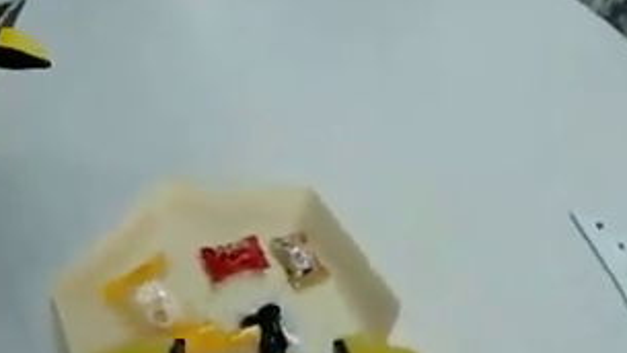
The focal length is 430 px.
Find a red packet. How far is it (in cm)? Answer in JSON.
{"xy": [231, 261], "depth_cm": 28.7}
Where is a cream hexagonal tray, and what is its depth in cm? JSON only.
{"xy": [364, 280], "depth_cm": 27.3}
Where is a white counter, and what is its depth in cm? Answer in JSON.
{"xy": [436, 103], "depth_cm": 45.6}
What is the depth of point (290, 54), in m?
0.509
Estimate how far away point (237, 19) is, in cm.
57.0
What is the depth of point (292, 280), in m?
0.288
